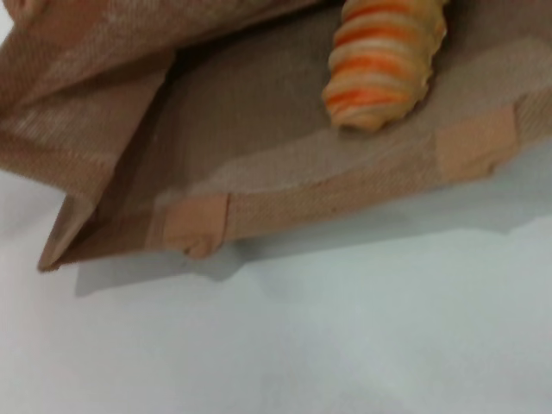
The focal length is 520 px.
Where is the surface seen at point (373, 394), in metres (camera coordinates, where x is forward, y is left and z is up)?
(0.265, -0.046, -0.094)

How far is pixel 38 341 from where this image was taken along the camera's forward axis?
34.2cm

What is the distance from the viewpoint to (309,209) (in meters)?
0.299

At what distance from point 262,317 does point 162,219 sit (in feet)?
0.296

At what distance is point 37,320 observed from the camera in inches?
13.80

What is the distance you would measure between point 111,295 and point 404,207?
19.5 cm

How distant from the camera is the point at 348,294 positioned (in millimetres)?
295

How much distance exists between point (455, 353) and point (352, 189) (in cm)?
10.1

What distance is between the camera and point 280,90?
34.2 cm

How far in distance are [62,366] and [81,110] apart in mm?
159

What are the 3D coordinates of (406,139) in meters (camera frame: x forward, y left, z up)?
(0.294, -0.070, 0.039)

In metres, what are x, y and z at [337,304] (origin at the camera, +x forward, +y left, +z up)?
(0.293, -0.031, -0.054)

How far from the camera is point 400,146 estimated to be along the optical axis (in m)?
0.295

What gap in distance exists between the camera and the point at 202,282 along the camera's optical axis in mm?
327

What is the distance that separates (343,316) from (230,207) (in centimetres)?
9.3

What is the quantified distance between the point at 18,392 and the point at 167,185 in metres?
0.158

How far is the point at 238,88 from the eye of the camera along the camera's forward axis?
35.3 centimetres

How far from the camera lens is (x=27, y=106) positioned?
272 millimetres
